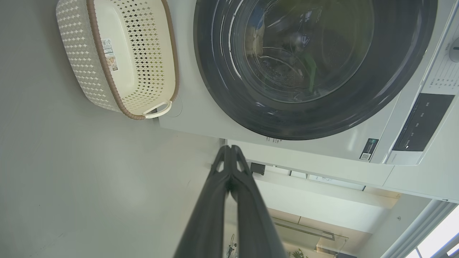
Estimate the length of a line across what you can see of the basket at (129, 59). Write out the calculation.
Actual span ≈ 25.2 cm
Edges: (68, 59), (177, 59)
Span in pixels = 177 − 68 = 109 px
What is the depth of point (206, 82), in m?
0.485
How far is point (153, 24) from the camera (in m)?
0.472
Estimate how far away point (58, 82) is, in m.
0.352
